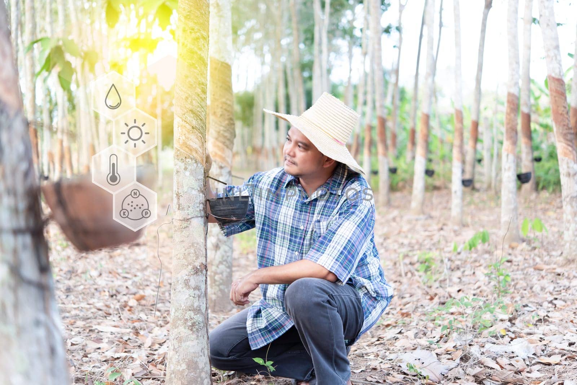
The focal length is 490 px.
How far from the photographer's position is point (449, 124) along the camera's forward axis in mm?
18375

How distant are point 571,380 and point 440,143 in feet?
38.4

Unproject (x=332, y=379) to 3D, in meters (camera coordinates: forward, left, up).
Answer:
(2.47, -0.22, -0.94)

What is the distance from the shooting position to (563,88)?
5.04 metres

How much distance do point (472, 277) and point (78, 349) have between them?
3.60 meters

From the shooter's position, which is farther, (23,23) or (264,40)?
(264,40)

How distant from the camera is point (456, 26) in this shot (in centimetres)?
820

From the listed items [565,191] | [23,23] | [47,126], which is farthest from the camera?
[23,23]

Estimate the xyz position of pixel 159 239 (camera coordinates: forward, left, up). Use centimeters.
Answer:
(854, 223, -82)

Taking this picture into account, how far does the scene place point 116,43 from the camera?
4.97 m

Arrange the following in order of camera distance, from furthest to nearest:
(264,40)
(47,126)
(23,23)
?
(264,40) > (23,23) > (47,126)

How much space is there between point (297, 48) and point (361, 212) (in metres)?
11.8

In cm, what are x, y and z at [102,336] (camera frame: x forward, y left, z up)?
(343, 129, -100)

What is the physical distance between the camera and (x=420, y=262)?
18.3 ft

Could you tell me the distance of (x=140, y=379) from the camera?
2.74 m

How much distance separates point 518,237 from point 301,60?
673 inches

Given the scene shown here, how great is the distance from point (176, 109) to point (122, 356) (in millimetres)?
1667

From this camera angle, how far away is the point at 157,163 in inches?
580

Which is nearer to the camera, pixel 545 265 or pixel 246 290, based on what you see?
pixel 246 290

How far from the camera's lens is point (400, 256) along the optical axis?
573 centimetres

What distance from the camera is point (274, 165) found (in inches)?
727

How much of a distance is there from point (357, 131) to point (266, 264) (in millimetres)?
12087

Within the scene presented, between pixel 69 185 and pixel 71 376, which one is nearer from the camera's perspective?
pixel 69 185
